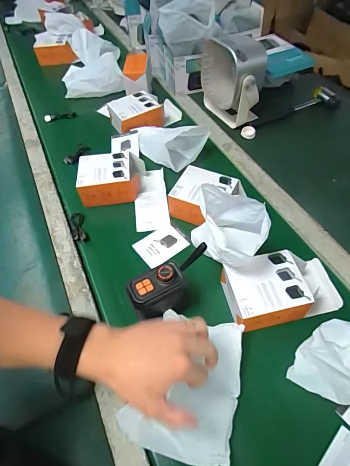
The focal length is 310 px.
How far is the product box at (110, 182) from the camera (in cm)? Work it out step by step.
Opposite edges: (75, 180), (140, 180)
True size ≈ 14.2 cm
Size in pixels = 140 - 75 = 65 px
Depth = focal length × true size / size in pixels = 310 × 14.2 / 65 = 67.7 cm
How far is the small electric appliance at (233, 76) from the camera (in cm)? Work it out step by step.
Opposite edges: (232, 34), (233, 129)
True size ≈ 24.0 cm
Size in pixels = √((233 - 232)² + (129 - 34)²) = 95 px
Depth = focal length × true size / size in pixels = 310 × 24.0 / 95 = 78.3 cm
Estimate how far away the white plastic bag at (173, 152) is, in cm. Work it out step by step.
Opposite edges: (138, 135), (210, 133)
True size ≈ 17.2 cm
Size in pixels = √((210 - 138)² + (135 - 133)²) = 72 px
Depth = focal length × true size / size in pixels = 310 × 17.2 / 72 = 74.1 cm
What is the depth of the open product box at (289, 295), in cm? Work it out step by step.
Opposite edges: (226, 300), (328, 275)
True size ≈ 16.8 cm
Size in pixels = √((328 - 226)² + (300 - 275)²) = 105 px
Depth = focal length × true size / size in pixels = 310 × 16.8 / 105 = 49.6 cm
